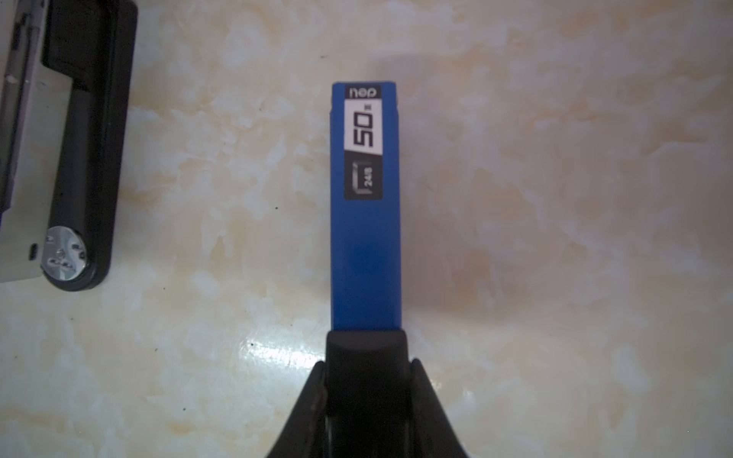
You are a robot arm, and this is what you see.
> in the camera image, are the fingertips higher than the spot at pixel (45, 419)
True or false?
true
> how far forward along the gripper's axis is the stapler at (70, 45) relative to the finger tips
8.3 centimetres
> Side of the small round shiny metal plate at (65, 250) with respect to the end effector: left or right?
left
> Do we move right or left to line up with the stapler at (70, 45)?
left
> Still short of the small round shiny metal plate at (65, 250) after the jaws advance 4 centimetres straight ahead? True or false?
true
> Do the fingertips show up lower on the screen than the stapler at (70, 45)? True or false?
true
